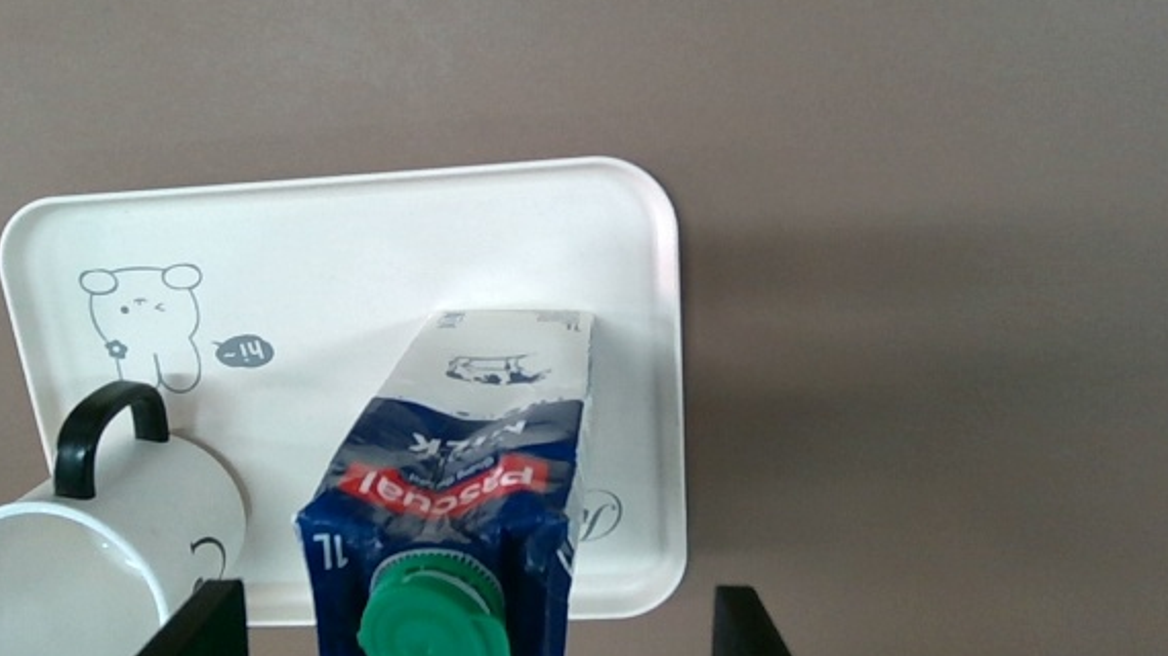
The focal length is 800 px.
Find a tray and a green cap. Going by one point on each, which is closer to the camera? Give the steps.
Tray: at (273, 302), depth ≈ 36.7 cm
Green cap: at (433, 636), depth ≈ 17.0 cm
Depths: 17.0 < 36.7
Closer: green cap
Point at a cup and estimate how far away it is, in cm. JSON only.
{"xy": [64, 579], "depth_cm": 36.7}
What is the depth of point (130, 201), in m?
0.359
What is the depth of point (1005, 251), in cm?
34.1
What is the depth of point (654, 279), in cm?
35.0
